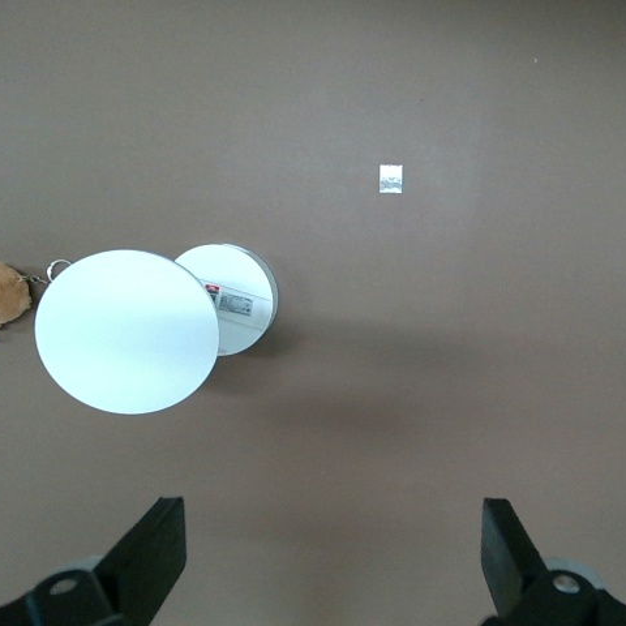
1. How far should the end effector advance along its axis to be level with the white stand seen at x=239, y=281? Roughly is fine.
14 inches
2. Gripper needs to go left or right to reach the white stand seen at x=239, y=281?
Left
